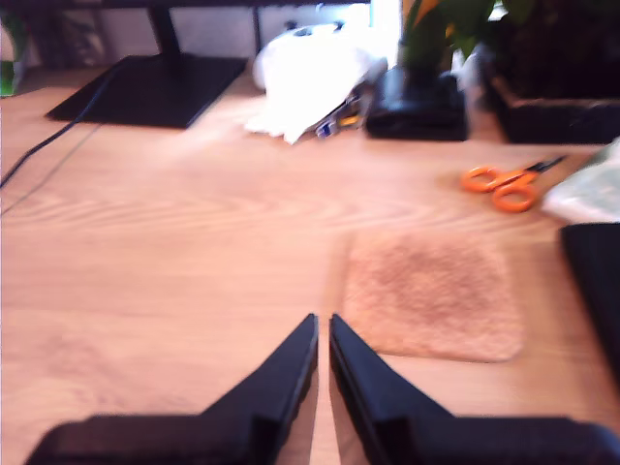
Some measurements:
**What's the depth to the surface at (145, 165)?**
From the lens, the surface at (145, 165) is about 41.2 cm away.

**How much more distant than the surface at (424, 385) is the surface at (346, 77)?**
Relative to the camera, the surface at (346, 77) is deeper than the surface at (424, 385) by 20.2 cm.

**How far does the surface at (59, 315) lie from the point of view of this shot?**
In camera coordinates, the surface at (59, 315) has a depth of 28.1 cm.

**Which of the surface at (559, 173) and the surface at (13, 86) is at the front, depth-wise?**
Of the surface at (559, 173) and the surface at (13, 86), the one in front from the camera's view is the surface at (559, 173).

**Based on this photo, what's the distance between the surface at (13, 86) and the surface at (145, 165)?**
The straight-line distance between the surface at (13, 86) and the surface at (145, 165) is 30.8 cm.

